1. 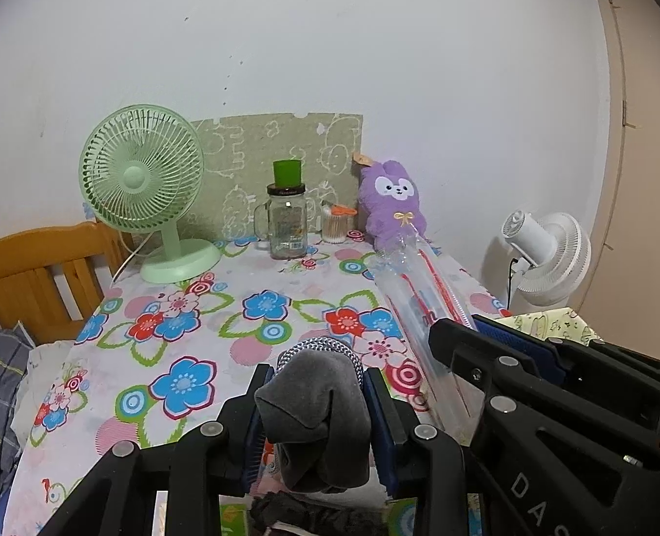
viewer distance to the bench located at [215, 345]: 36 cm
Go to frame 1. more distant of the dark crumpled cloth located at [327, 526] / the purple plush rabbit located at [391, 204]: The purple plush rabbit
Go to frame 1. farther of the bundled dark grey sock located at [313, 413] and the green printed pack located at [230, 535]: The green printed pack
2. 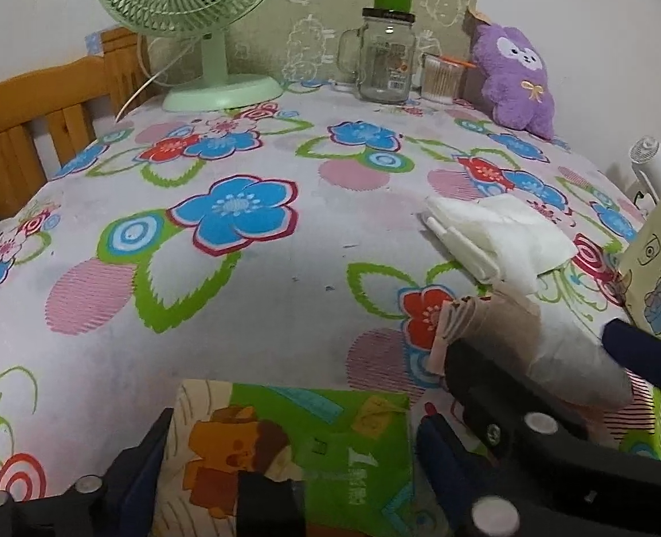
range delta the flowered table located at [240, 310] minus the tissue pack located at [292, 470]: 7 cm
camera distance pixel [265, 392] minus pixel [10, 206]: -47 cm
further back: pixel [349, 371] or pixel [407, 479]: Pixel [349, 371]
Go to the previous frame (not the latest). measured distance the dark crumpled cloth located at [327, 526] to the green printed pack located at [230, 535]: 7 cm
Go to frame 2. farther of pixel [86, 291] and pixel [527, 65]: Pixel [527, 65]
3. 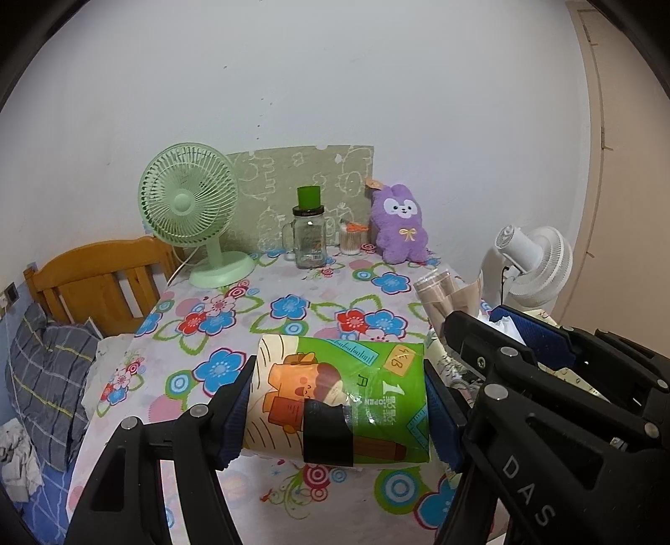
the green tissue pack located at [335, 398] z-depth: 9 cm
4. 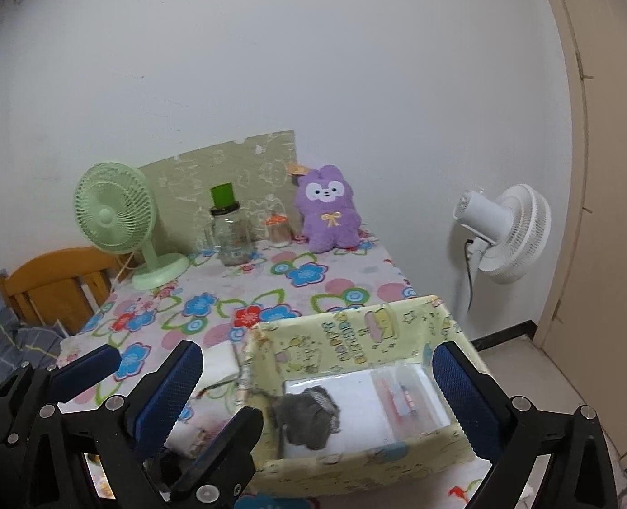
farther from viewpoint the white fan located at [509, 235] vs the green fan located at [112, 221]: The white fan
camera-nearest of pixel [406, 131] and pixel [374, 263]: Pixel [374, 263]
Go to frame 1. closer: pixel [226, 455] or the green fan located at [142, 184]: Pixel [226, 455]
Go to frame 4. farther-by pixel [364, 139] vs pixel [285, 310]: 23 cm
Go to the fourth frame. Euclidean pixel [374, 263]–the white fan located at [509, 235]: 39 cm
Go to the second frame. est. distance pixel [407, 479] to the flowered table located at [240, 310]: 10 cm
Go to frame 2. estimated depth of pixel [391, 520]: 7 cm
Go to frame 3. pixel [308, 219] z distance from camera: 54 cm
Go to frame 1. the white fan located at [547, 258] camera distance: 67 cm
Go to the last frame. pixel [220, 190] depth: 58 cm
